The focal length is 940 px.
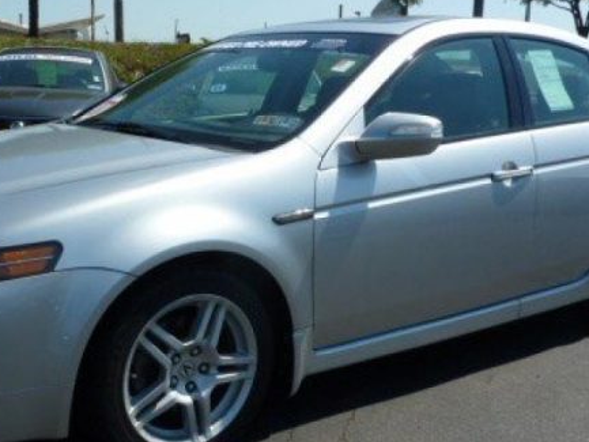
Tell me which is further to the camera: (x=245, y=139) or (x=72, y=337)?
(x=245, y=139)

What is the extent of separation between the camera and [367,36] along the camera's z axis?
13.5 ft

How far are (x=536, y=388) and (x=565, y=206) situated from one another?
2.77ft

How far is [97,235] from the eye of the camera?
2925 millimetres

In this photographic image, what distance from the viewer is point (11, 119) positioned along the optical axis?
8318 mm

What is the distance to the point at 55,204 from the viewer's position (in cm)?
297

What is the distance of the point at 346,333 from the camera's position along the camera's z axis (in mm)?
3650

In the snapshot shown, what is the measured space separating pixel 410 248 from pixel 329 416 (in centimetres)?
76

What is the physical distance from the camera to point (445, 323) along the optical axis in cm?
401

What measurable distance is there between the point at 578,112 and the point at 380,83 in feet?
4.43

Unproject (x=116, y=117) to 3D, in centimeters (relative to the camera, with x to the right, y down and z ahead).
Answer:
(-81, -47, 427)

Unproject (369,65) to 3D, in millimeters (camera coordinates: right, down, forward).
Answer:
(300, -626, 3869)

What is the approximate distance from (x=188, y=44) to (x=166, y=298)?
23.6 metres

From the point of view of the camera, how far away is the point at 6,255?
279 cm

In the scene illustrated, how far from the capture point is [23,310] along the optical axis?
2.77m

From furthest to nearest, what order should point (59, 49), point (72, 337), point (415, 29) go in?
point (59, 49)
point (415, 29)
point (72, 337)

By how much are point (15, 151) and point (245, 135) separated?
0.91 metres

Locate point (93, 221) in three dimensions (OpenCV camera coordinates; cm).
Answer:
(-64, 0, 295)

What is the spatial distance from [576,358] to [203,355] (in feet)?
7.30

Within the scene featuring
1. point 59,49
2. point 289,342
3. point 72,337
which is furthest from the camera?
point 59,49

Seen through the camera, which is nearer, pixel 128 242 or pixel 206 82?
pixel 128 242

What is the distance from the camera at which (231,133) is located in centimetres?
373

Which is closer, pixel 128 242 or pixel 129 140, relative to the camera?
pixel 128 242
